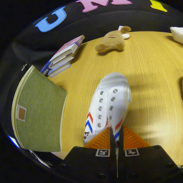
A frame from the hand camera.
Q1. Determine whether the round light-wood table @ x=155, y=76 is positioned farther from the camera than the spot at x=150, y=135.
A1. Yep

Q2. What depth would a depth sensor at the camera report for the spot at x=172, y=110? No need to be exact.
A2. 111 mm

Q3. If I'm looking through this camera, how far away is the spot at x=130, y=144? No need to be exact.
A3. 73 mm

